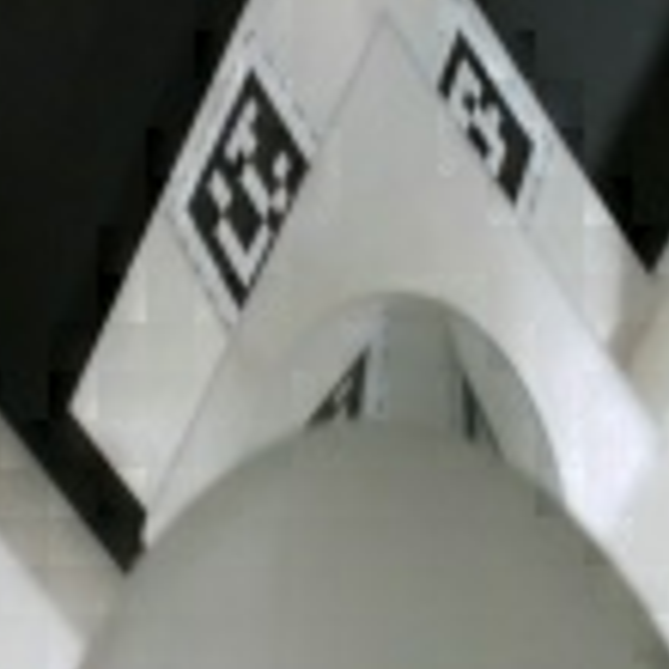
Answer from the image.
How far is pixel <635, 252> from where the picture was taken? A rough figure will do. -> approx. 8 in
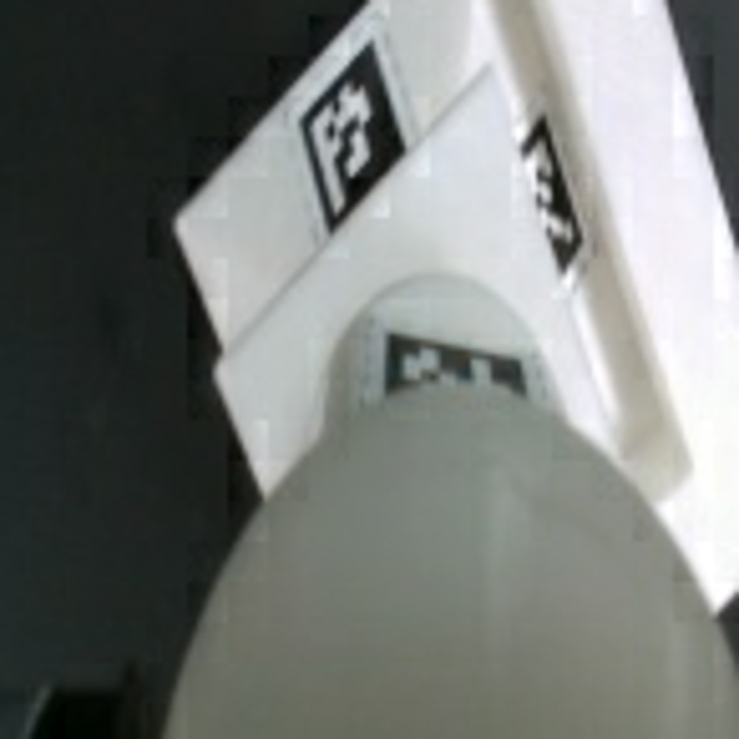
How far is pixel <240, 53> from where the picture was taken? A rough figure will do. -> approx. 8 in
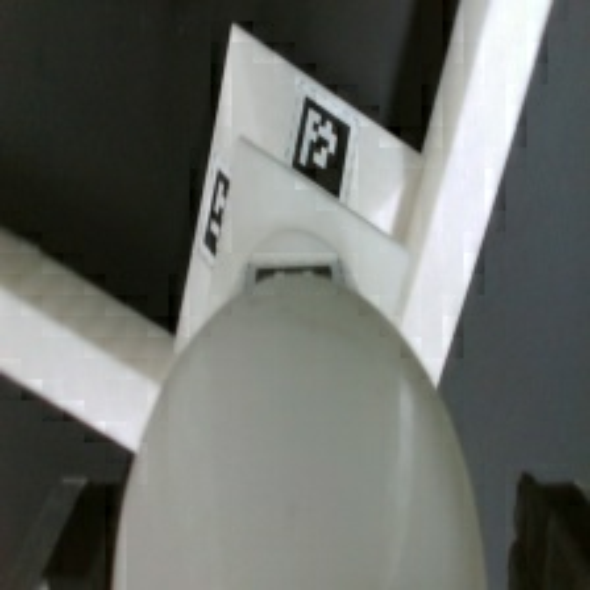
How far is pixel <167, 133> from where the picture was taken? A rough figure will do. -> approx. 7 in
